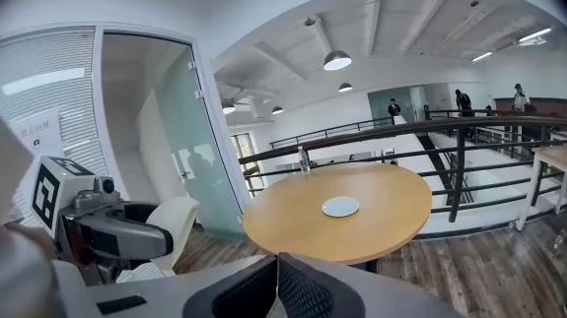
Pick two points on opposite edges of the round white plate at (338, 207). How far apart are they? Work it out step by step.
Actual size ≈ 15.2 cm
Edges: (321, 207), (358, 207)
Size in pixels = 358 - 321 = 37 px
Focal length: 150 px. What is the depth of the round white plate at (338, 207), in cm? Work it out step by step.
Distance from the camera = focal length × actual size / size in pixels = 150 × 15.2 / 37 = 61.6 cm
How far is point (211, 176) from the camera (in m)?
1.60
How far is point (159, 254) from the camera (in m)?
0.10
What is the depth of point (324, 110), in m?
6.48
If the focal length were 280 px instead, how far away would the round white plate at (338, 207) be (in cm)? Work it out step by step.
Distance from the camera = focal length × actual size / size in pixels = 280 × 15.2 / 37 = 115.0 cm
